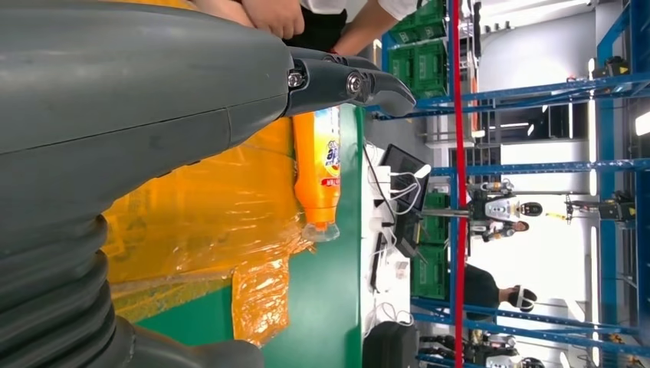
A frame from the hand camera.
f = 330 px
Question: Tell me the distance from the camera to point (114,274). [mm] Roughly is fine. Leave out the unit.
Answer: 290

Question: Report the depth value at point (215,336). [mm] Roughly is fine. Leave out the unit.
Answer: 401

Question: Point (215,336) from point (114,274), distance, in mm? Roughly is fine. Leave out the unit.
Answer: 161

